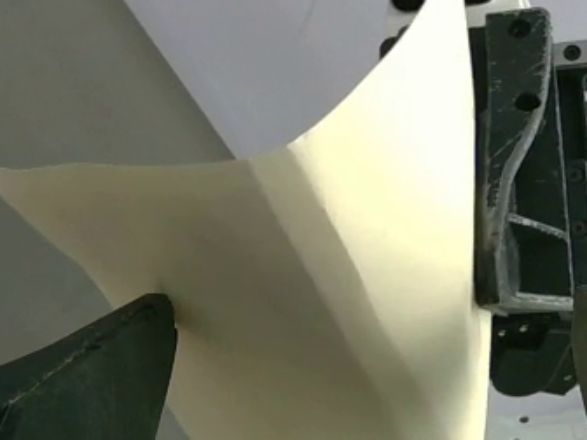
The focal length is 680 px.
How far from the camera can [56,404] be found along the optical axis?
0.10m

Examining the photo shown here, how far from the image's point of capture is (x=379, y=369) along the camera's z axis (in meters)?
0.13

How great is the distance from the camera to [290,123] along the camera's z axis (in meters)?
0.75

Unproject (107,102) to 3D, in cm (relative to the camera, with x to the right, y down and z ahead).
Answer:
(-15.7, -10.0, 60.0)

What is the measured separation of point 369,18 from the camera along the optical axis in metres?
0.68

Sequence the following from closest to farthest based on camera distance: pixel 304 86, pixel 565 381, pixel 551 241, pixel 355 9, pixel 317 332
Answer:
pixel 317 332 → pixel 551 241 → pixel 565 381 → pixel 355 9 → pixel 304 86

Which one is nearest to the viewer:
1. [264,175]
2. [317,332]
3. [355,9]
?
[264,175]

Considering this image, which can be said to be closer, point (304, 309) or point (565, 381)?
point (304, 309)

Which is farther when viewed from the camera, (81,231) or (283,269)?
(81,231)

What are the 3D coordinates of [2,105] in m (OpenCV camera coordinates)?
(-0.202, -0.080, 0.498)

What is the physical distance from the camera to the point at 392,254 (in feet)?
0.41

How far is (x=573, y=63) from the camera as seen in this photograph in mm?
230

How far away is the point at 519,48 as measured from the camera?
0.707 feet

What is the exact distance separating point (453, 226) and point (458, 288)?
14mm

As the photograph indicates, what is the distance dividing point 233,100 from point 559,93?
0.54 meters

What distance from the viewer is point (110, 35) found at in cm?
65.5

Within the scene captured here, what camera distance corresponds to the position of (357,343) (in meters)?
0.13

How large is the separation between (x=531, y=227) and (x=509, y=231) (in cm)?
1.9

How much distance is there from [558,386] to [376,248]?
0.26 m

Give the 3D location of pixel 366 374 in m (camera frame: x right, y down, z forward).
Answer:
(0.014, 0.031, 0.134)

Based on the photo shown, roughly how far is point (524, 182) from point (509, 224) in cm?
4.6

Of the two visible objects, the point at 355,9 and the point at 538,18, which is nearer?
the point at 538,18

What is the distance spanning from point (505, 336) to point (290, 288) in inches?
9.20
